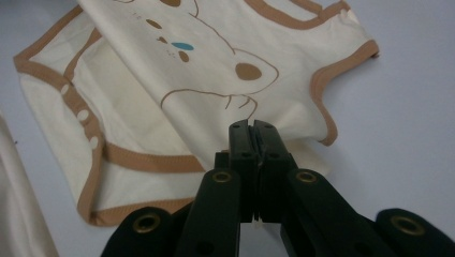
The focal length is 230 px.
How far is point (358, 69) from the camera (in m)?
0.199
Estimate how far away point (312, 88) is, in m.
0.180
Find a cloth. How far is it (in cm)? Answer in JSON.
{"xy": [26, 240], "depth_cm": 16.5}
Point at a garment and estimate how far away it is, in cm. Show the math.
Location: (188, 43)
Opposite edges: (42, 127), (374, 42)
Apparent span = √((374 - 42)² + (127 - 42)²) = 343 px
Real span ≈ 27.6 cm
Distance = focal length · real span / apparent span = 230 · 27.6 / 343 = 18.5 cm
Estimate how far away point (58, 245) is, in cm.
13.7
